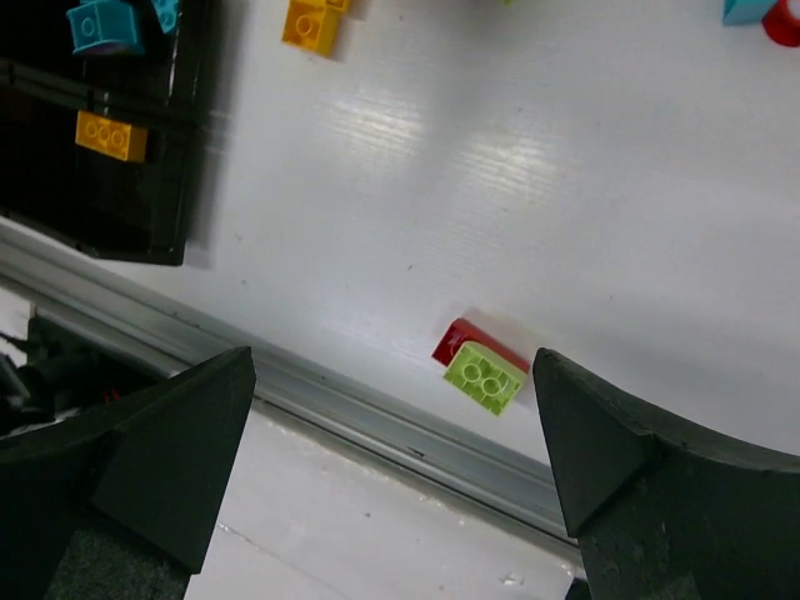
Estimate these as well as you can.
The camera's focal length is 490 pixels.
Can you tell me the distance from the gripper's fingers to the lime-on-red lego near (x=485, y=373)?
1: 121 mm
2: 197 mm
2
